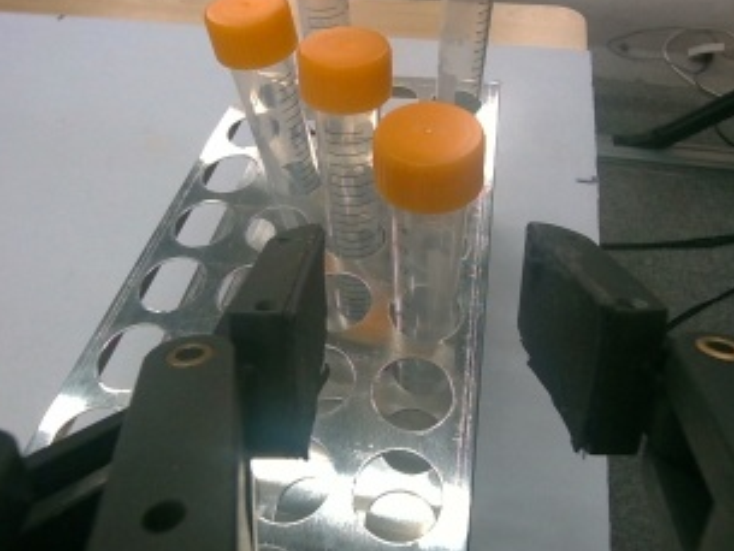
Say the depth of the spot at pixel <87, 277>.
25.3 cm
Tell me the distance between the camera and the rack at pixel <220, 261>.
15.4 cm
How far off is the spot at pixel <600, 111> from whoever took this picture?
140.8 cm
Is the spot at pixel <157, 200> more in the foreground than the spot at pixel <109, 42>?
yes
